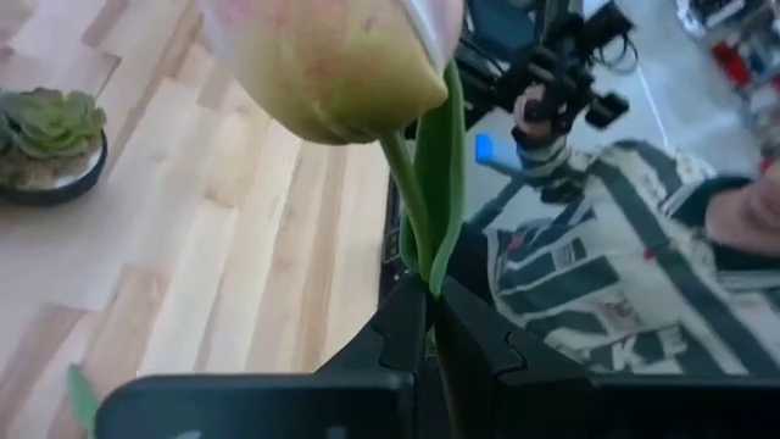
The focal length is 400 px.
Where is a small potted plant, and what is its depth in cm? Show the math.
Location: (53, 121)
Edges: (53, 90), (53, 204)
Apparent size = 204 − 90 = 114 px
Physical size ≈ 9.9 cm
Distance = focal length × physical size ÷ apparent size = 400 × 9.9 ÷ 114 = 34.7 cm
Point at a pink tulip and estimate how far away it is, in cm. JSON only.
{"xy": [336, 61], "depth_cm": 7.3}
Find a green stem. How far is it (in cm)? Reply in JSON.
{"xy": [394, 146], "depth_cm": 8.9}
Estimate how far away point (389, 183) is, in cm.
61.2
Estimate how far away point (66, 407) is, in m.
0.317
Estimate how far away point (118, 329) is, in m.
0.355
